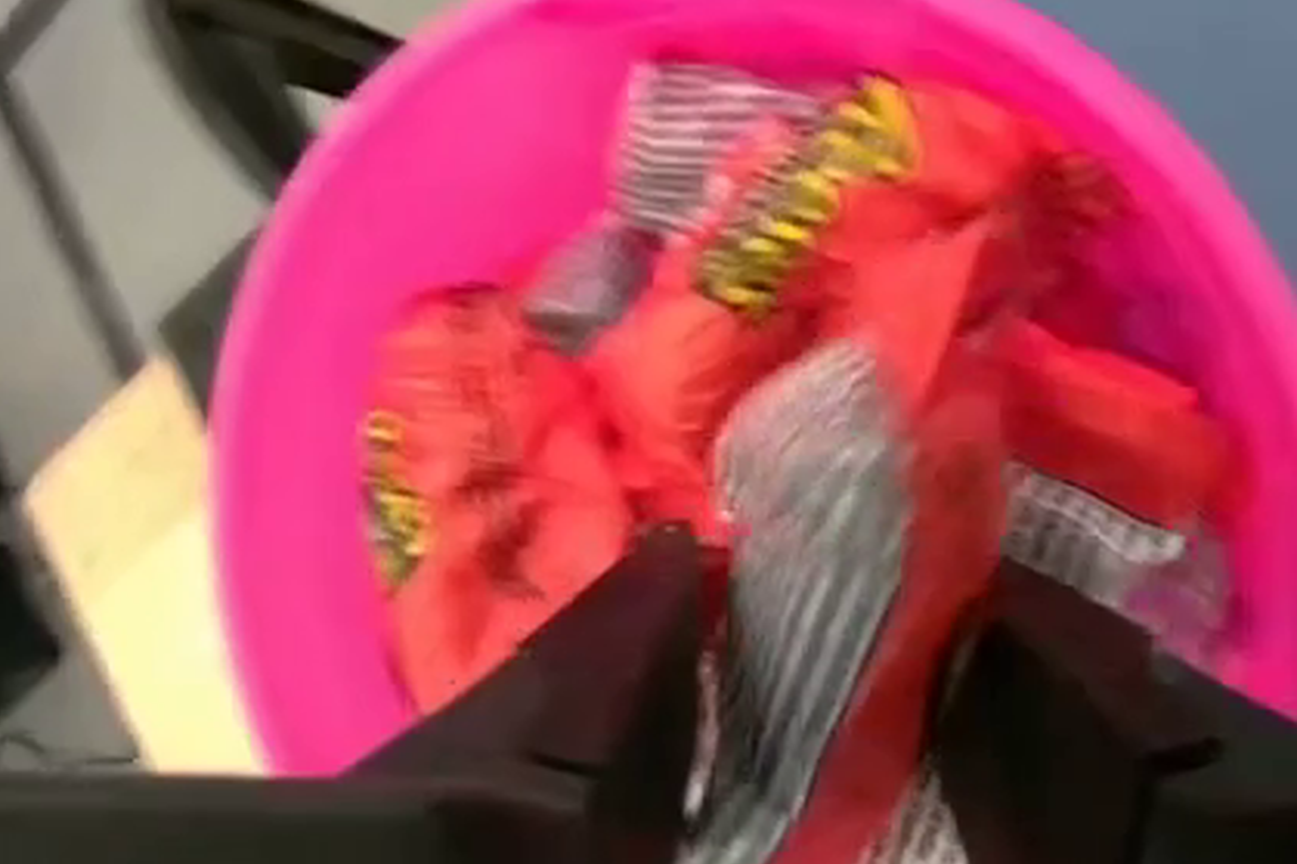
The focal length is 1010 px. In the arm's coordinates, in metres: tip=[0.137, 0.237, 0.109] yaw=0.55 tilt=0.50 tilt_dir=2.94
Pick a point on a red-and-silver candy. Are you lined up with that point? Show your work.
Red-and-silver candy: pixel (843, 571)
Spot straight below the gripper: (803, 584)
Offset right in the image ≈ 0.011 m
Offset up in the image ≈ 0.006 m
Image right, in the arm's axes = (cos(yaw), sin(yaw)) = (cos(0.55), sin(0.55)) = (0.853, 0.523)
Image up, in the arm's axes = (-sin(yaw), cos(yaw)) = (-0.523, 0.853)
Move = offset right * image right + offset up * image up = 0.011 * (0.853, 0.523) + 0.006 * (-0.523, 0.853) = (0.006, 0.011) m
Target = tip + move = (0.137, 0.237) + (0.006, 0.011) = (0.143, 0.248) m
Length of the move = sqrt(0.006^2 + 0.011^2) = 0.013 m
Lined up (within 0.02 m)? 0.013 < 0.02, so yes
